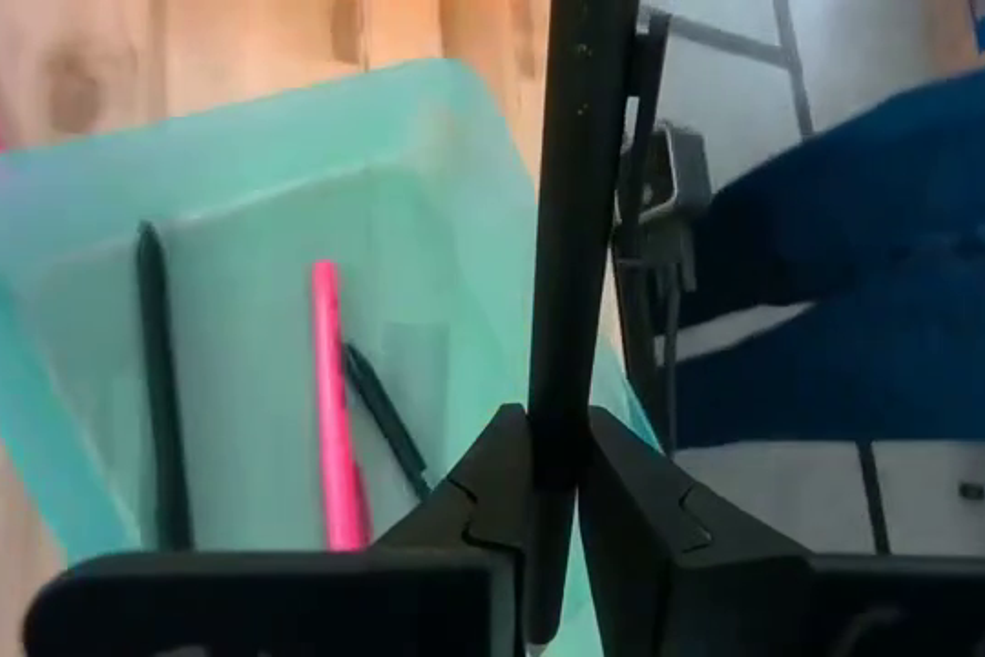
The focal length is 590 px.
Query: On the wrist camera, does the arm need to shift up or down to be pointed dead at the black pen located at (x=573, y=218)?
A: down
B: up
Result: B: up
